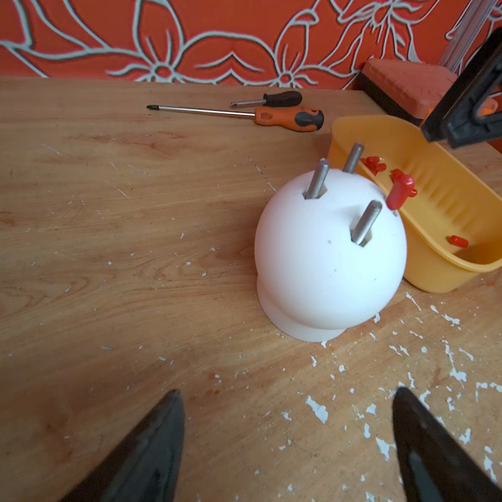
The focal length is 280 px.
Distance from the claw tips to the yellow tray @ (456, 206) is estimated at 385 millimetres.
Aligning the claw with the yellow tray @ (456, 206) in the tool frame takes 232 millimetres right and 45 millimetres down.
